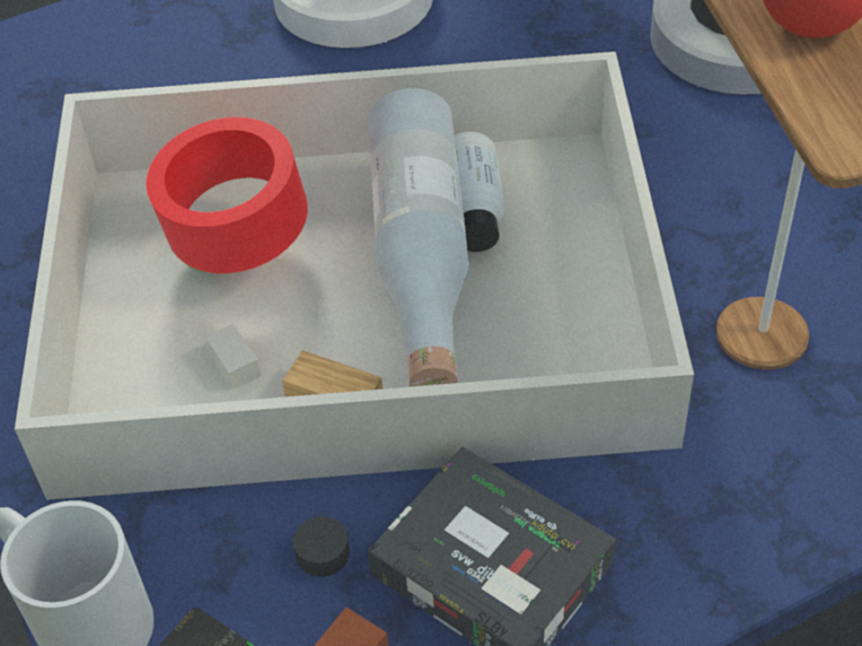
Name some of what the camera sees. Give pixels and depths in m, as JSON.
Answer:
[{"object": "box", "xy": [491, 555], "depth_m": 0.812}]

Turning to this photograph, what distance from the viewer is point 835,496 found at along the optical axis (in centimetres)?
86.1

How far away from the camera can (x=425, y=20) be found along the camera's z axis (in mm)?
1180

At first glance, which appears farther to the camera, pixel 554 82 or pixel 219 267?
pixel 554 82

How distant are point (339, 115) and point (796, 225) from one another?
34.1 centimetres

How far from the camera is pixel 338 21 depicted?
1135mm

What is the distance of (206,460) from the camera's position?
86.4cm

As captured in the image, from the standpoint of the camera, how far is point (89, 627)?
76.1 centimetres

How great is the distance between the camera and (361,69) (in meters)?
1.142

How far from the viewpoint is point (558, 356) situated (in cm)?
93.7

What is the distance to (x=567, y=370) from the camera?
92.9cm

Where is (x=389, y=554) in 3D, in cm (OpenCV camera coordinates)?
(-2.4, 13.4, 81.5)

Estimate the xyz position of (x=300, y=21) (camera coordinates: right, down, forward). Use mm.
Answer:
(-106, -246, 1150)

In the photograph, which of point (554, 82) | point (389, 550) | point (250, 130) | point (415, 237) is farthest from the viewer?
point (554, 82)

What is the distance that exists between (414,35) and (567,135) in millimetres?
177

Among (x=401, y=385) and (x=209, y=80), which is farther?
(x=209, y=80)

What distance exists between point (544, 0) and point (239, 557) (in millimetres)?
575

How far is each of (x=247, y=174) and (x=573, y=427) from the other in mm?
308
